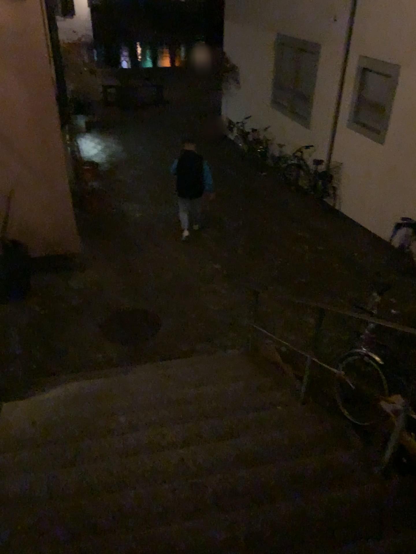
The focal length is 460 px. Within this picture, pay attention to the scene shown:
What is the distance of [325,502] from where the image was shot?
2100 millimetres

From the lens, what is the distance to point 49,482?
2.53 m

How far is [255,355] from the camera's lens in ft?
15.4

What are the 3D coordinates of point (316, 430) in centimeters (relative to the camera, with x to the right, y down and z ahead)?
(69, 101, 290)

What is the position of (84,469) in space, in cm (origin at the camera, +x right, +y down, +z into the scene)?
(-69, 113, 260)

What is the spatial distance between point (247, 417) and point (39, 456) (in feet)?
4.58

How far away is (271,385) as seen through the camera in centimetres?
394

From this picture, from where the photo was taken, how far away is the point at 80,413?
3533 mm

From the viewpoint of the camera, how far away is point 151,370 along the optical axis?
445cm

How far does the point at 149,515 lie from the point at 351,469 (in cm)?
105

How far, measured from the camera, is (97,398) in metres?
3.82

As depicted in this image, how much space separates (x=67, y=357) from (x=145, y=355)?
0.80 m

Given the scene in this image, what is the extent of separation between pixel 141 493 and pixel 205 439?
2.35 ft

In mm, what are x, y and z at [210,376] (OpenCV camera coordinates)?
(28, 954, 4145)

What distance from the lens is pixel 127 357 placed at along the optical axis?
15.6 feet

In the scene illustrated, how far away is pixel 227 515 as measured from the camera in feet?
6.88
